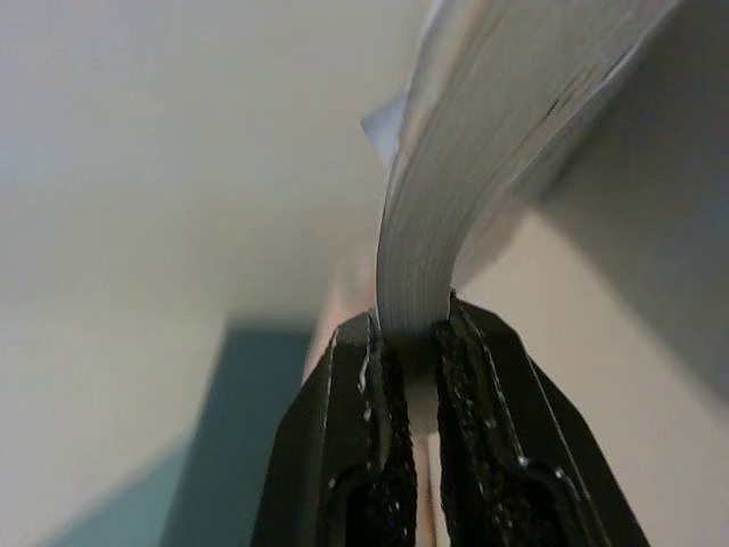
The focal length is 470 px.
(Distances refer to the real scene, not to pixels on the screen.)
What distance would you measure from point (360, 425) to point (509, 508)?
22 millimetres

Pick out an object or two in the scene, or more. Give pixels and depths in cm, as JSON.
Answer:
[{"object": "thick booklet", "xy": [477, 148], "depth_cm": 6.8}]

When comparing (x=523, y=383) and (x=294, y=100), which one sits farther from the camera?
(x=294, y=100)

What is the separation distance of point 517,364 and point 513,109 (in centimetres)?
3.7

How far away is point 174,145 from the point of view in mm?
847

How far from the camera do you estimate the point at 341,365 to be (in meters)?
0.073

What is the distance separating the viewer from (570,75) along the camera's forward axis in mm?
63

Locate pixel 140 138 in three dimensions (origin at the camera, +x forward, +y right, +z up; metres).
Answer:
(0.830, -0.409, 0.245)

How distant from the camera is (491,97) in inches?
2.49

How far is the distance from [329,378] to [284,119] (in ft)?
2.844

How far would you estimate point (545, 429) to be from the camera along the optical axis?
0.062 meters

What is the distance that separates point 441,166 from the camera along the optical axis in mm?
69

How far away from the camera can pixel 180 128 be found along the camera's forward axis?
0.834 metres

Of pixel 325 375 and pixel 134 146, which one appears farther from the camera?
pixel 134 146

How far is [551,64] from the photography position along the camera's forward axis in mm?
61

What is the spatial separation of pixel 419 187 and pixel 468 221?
1.1 cm

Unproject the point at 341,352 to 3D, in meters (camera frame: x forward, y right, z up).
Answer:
(0.075, -0.004, -0.013)
